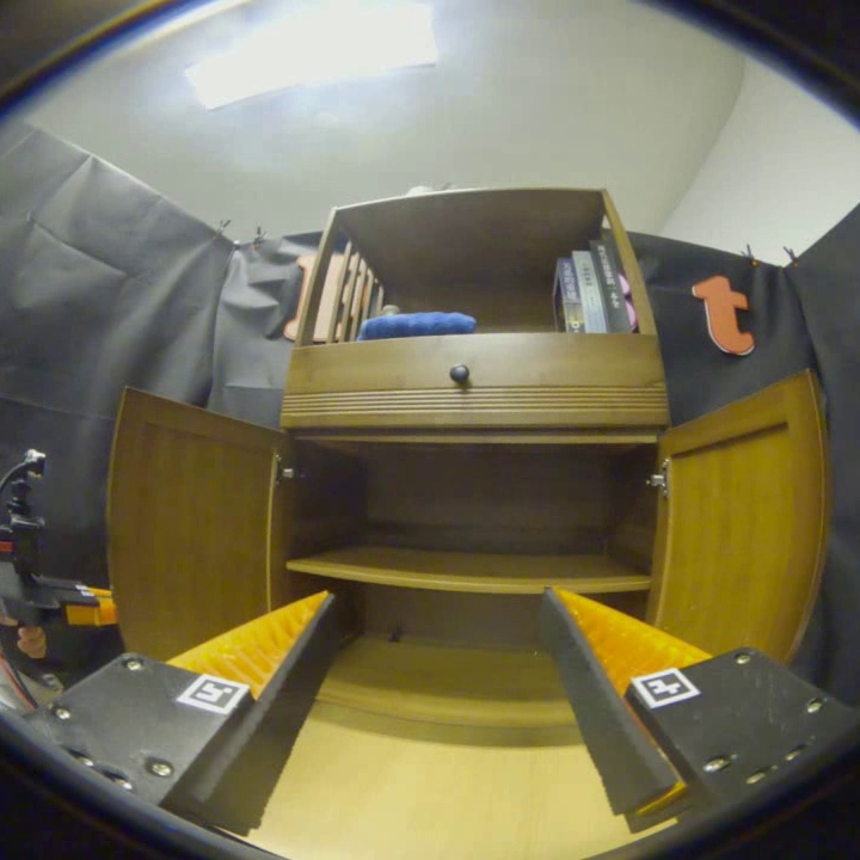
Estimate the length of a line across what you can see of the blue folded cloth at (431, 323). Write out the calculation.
True size ≈ 18.2 cm
Edges: (361, 328), (476, 321)
Size in the image = √((476 - 361)² + (328 - 321)²) = 115 px
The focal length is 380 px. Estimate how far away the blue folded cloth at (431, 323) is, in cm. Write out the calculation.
Distance from the camera = focal length · true size / size in the image = 380 · 18.2 / 115 = 60.1 cm
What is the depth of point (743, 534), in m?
0.240
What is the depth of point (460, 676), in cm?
61.6
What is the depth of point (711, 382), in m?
0.810
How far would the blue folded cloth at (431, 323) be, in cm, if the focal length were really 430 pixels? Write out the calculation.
Distance from the camera = focal length · true size / size in the image = 430 · 18.2 / 115 = 68.1 cm
